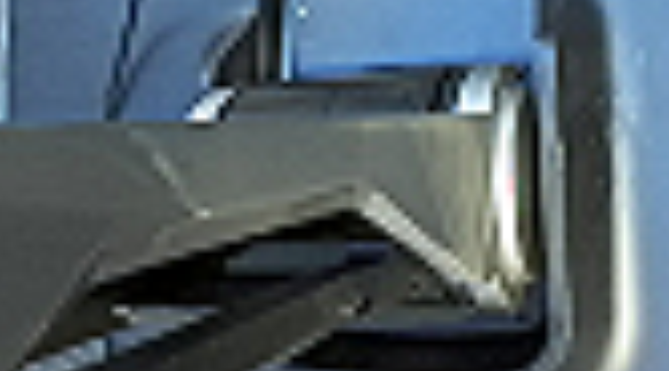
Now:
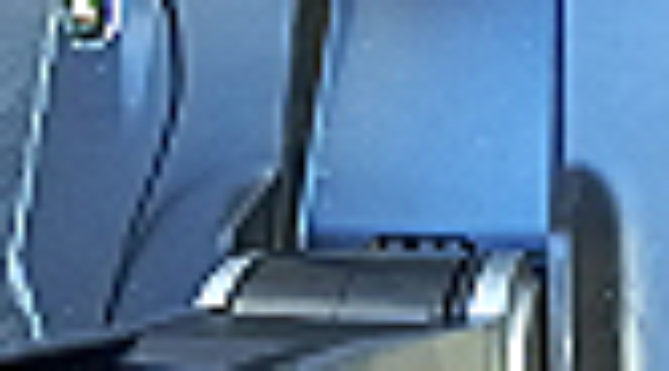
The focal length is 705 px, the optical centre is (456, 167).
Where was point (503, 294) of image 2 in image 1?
[487, 97]
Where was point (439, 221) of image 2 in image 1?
[423, 51]
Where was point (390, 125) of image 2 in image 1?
out of view
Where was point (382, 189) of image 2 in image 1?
[365, 23]
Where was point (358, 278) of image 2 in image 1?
[341, 95]
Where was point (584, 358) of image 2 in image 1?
[575, 164]
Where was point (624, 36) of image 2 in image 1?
out of view
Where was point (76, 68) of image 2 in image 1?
out of view
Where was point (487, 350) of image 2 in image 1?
[477, 150]
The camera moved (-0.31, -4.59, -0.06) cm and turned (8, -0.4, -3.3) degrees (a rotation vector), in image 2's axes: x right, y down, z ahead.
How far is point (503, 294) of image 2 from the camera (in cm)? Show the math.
Same point in image 1: (487, 97)
Lens distortion: small
Corrected for the turn = (487, 97) rotated by (-8, 0.4, 3.3) degrees = (493, 198)
Parallax in y = 198 - 294 = -96 px
Pixels from centre = 198 - 167 = 31 px
Depth = (focal length * move down - pixels from centre * move ahead) / parallax = (705 * (-4.59) - 31 * (-0.06)) / (-96) = (-3235.95 - (-1.86)) / (-96) = -3234.09 / (-96) = 33.7 cm
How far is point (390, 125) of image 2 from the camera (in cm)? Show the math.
Same point in image 1: out of view, so can't triangulate
Depth by eye ~ 45.0 cm
